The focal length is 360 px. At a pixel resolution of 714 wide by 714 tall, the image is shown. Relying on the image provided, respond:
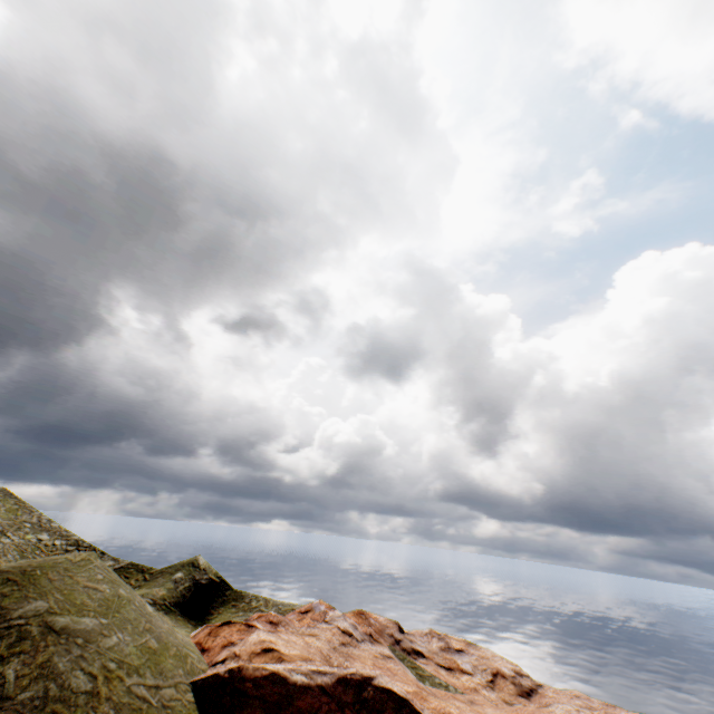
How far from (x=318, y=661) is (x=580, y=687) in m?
74.0

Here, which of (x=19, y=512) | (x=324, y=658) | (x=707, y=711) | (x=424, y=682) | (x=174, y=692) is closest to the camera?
(x=174, y=692)

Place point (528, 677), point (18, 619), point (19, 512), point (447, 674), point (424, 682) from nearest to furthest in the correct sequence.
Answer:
point (18, 619) → point (424, 682) → point (447, 674) → point (528, 677) → point (19, 512)

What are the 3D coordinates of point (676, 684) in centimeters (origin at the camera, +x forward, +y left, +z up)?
(7362, -6592, -6753)

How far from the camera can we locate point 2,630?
49.1 ft

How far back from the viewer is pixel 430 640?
124 ft

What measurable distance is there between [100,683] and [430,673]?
1112 inches

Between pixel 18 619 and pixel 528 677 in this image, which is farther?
pixel 528 677

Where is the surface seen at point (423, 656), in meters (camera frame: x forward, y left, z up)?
(34.81, -6.47, -29.21)

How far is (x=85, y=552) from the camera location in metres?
21.1

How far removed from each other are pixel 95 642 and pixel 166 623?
6.90m

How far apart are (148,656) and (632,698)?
89.0 m

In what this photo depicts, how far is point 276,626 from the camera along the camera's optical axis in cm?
2592

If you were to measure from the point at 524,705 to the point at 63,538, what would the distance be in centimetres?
5165

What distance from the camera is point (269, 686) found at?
18422 mm

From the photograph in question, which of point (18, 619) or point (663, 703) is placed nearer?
point (18, 619)

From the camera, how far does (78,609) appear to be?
17484 mm

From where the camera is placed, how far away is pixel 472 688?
3234 cm

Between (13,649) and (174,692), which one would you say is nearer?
(13,649)

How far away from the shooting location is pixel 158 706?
16.0 metres

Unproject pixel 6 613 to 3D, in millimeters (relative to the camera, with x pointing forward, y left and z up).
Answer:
(15609, 15341, -11195)

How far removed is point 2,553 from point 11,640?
29.8m

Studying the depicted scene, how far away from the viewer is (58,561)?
19531 mm
